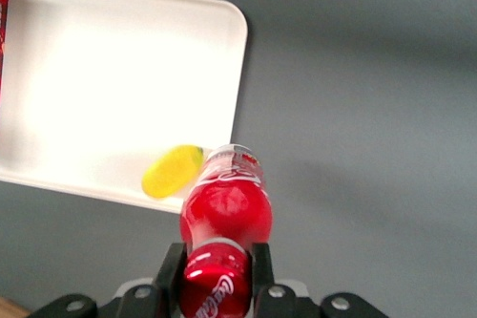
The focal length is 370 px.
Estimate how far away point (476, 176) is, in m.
0.450
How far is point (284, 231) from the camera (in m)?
0.468
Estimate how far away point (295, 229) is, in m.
0.467
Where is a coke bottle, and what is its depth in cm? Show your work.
Location: (225, 217)
Edges: (181, 237), (267, 238)
Span in pixels = √((267 − 181)² + (238 − 237)²) = 86 px
Physical span ≈ 4.1 cm
Distance from the camera = focal length × physical span ÷ span in pixels = 370 × 4.1 ÷ 86 = 17.6 cm
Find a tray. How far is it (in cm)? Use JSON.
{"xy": [119, 74], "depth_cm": 45.3}
